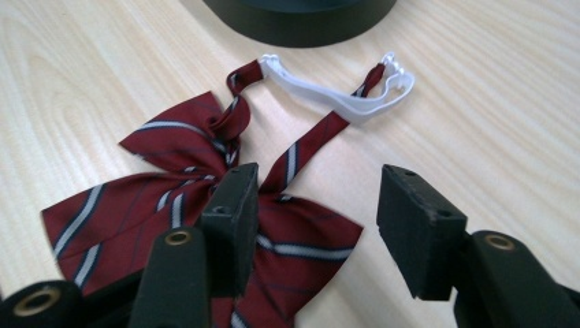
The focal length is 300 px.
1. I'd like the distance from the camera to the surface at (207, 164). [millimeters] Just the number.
155
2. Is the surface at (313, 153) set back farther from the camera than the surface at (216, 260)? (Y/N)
Y
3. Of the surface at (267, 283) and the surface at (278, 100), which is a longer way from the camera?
surface at (278, 100)
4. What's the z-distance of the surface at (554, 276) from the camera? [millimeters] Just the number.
149
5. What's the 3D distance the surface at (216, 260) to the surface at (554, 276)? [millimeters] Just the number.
173
